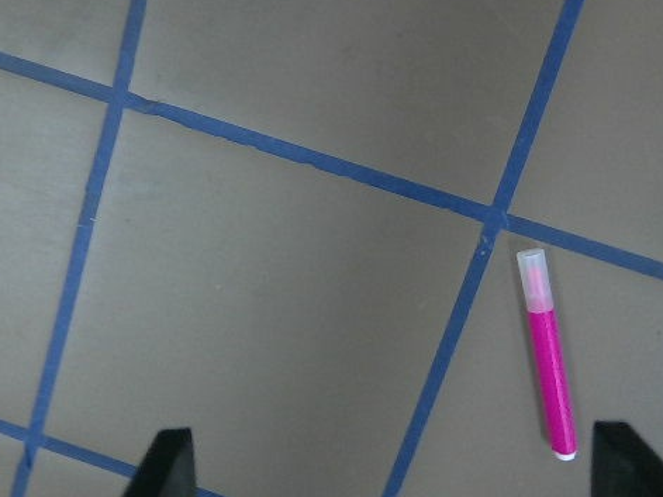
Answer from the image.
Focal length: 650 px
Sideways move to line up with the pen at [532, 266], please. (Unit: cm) right by 10.0
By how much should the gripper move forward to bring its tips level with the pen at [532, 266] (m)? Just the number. 0.227
